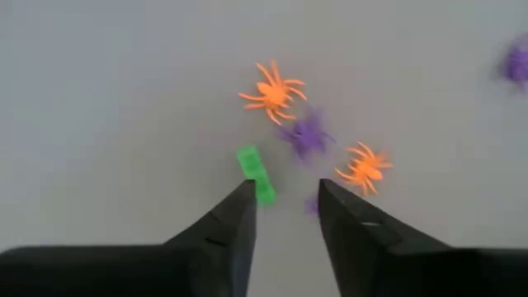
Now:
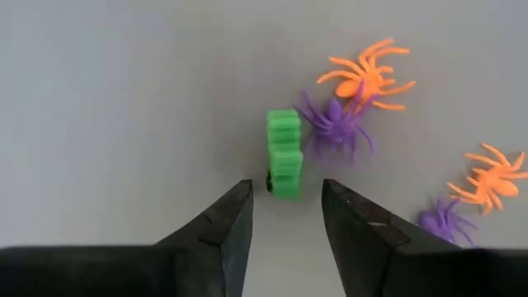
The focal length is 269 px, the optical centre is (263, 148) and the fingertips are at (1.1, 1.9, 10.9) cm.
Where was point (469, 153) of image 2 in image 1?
[349, 147]
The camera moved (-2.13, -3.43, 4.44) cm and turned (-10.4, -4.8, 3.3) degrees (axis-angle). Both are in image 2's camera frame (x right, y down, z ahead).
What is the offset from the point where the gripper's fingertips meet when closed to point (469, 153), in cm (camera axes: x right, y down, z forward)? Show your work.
Same point in image 1: (349, 147)
Lens distortion: small
With the camera's turn undone = (349, 147) rotated by (10.4, 4.8, -3.3) degrees = (375, 91)
Disparity in x = 375 - 469 = -94 px
Pixels from centre = 375 - 263 = 112 px
Depth = (focal length * move right - pixels from centre * move ahead) / disparity = (269 * (-2.13) - 112 * 4.44) / (-94) = (-572.97 - 497.28) / (-94) = -1070.25 / (-94) = 11.4 cm
Right of the camera = (x - centre x) * depth / focal length = (469 - 263) * 11.4 / 269 = 8.7 cm
Down from the camera = (y - centre y) * depth / focal length = (153 - 148) * 11.4 / 269 = 0.2 cm
From the fingertips = (right, down, depth) - fingertips = (8.7, 0.2, 11.4) - (1.1, 1.9, 10.9) = (7.6, -1.7, 0.5) cm
Is that point where the fingertips would close? no
